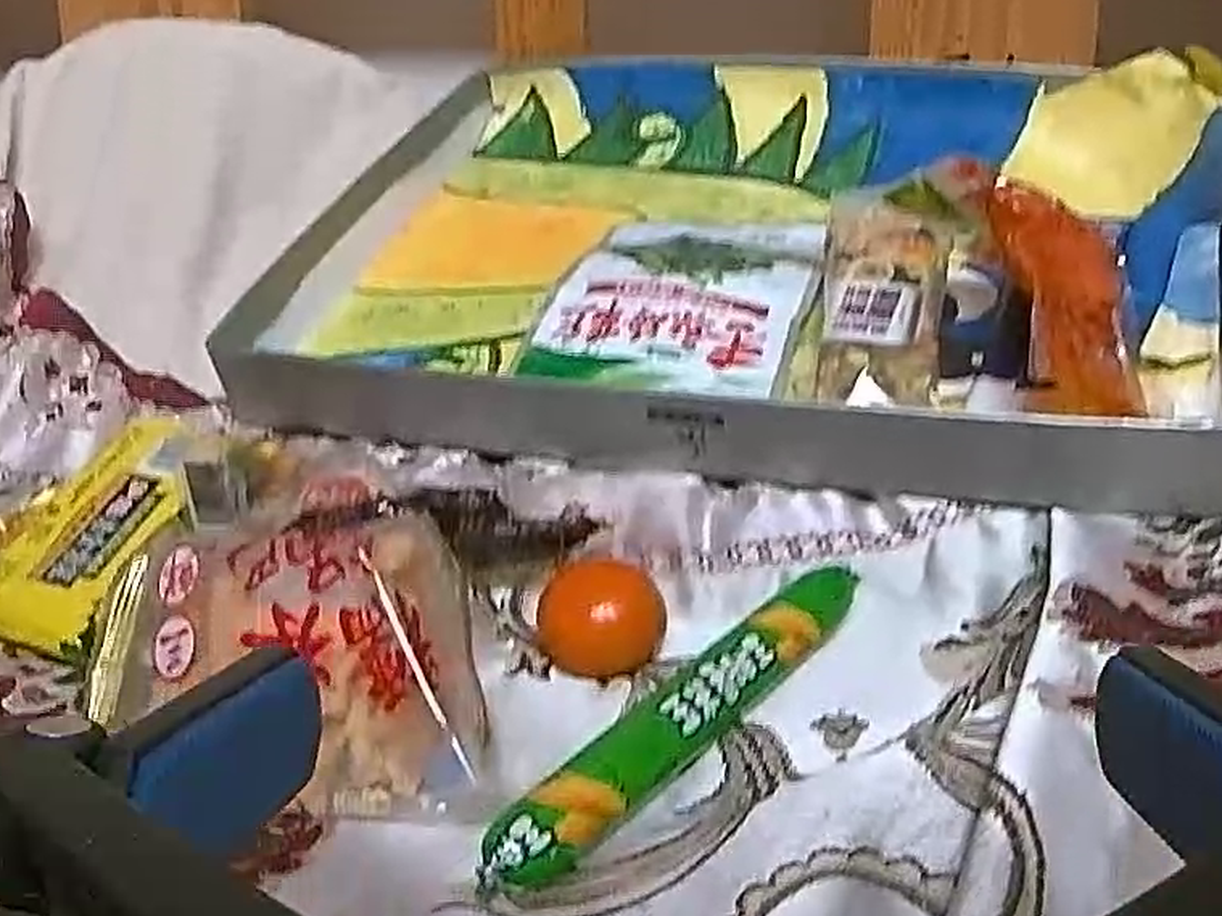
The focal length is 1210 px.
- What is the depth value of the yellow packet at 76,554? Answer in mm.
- Around 313 millimeters.
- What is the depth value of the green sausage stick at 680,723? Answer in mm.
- Around 266 millimeters.
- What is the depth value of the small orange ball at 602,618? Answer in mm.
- Around 305 millimeters.
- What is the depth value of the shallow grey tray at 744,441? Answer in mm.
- Around 359 millimeters.
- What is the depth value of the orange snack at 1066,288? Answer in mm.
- Around 353 millimeters.
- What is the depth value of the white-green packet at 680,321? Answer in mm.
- Around 423 millimeters.
